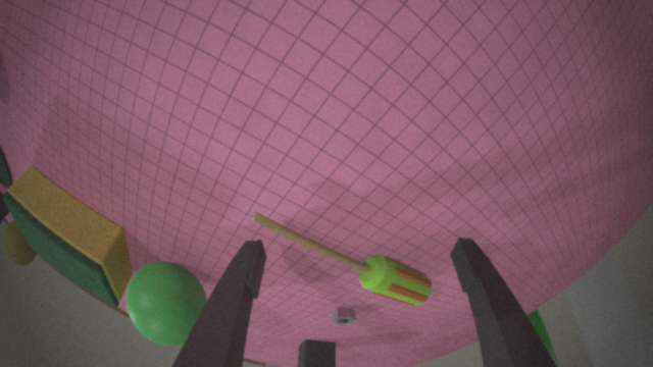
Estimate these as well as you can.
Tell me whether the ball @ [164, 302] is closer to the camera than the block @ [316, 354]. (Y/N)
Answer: Y
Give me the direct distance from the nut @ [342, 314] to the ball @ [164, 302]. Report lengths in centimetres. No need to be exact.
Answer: approx 12 cm
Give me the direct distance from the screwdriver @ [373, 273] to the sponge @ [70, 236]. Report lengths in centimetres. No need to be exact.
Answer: Looks like 18 cm.
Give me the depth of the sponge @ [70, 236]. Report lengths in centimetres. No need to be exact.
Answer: 9 cm, roughly.
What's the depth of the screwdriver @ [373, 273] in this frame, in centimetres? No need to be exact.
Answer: I'd say 12 cm.
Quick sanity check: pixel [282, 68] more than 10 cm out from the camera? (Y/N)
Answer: N
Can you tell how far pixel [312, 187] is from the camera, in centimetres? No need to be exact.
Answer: 10 cm or so.
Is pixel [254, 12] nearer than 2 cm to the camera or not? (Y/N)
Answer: N
